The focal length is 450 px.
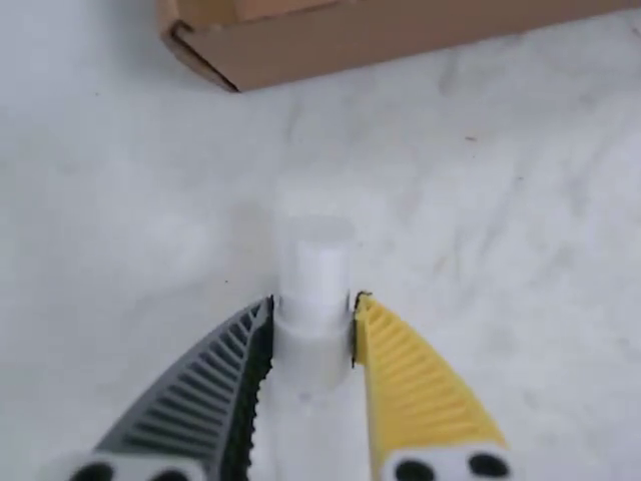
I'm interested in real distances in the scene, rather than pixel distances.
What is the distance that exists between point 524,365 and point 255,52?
0.14m

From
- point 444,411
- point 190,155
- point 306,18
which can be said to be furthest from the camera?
point 190,155

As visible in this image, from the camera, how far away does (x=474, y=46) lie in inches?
6.77

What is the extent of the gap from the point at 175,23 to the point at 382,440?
0.360 feet

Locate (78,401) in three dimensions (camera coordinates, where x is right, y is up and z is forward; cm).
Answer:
(-9.7, -6.4, 18.0)

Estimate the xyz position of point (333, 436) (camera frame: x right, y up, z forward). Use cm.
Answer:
(0.4, -7.2, 16.8)

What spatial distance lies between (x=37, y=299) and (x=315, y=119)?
0.439 feet

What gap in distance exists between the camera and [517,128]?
16.9 cm

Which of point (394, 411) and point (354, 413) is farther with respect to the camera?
point (354, 413)

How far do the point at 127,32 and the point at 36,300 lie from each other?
11.6cm

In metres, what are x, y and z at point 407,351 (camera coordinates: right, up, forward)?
(0.021, -0.027, 0.110)

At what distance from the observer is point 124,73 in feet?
0.62

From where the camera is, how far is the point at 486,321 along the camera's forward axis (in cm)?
16.6

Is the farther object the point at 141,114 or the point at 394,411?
the point at 141,114

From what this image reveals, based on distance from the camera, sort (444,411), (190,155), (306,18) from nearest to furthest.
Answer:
(444,411) → (306,18) → (190,155)

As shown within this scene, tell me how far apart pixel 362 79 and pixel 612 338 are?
0.13 m

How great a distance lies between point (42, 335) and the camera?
0.18 meters

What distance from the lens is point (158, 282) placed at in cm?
17.7

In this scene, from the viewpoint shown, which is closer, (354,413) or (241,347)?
(241,347)

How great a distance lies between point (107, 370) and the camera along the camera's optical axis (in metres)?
0.18

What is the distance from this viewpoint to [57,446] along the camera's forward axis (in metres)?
0.18

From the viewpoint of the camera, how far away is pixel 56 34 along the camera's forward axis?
0.19m

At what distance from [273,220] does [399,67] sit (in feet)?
0.25
